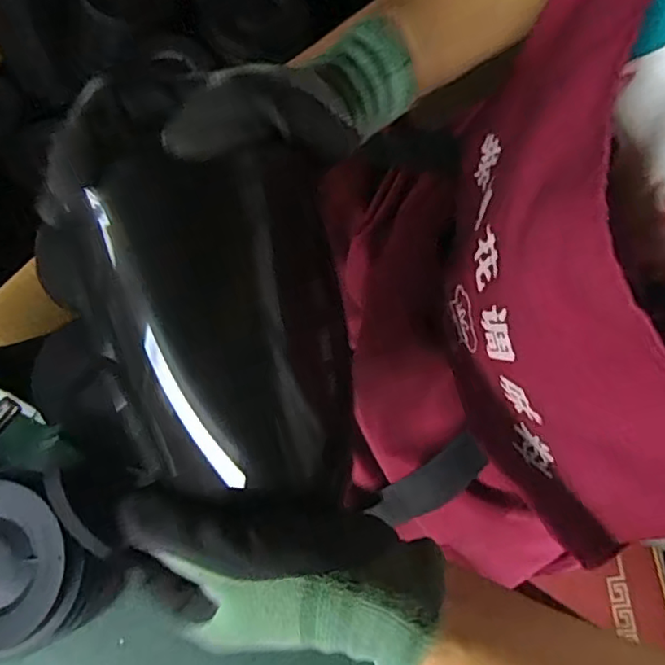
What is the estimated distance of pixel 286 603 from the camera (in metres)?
0.241

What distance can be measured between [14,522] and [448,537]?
310mm

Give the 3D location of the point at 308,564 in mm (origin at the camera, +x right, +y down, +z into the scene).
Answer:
(-10, 98, 245)

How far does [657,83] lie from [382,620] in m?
0.224

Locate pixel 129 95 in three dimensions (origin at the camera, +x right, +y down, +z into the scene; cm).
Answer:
(-9.2, -10.6, 25.9)

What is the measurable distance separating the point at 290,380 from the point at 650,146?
22.2cm

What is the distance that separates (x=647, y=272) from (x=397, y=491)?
276mm

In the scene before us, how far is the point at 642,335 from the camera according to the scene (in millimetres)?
199

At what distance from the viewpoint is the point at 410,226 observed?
0.479m

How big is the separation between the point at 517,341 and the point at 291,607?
0.153 meters

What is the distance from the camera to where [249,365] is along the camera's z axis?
365 mm

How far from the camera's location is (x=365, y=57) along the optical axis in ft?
0.991

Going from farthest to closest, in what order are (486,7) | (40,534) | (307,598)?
1. (40,534)
2. (486,7)
3. (307,598)

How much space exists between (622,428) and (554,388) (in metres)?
0.034

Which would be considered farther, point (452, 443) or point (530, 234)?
point (452, 443)

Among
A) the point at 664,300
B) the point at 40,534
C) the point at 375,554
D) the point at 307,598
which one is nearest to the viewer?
the point at 664,300

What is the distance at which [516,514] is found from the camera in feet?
1.424

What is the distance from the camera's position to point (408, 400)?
43.7 cm

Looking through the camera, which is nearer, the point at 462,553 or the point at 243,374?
the point at 243,374

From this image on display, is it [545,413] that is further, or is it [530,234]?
[545,413]

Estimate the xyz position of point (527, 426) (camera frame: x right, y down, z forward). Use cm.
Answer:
(10.0, 4.9, 31.4)

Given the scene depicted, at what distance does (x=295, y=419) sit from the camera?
0.365 m

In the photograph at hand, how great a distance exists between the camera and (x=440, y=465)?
431mm
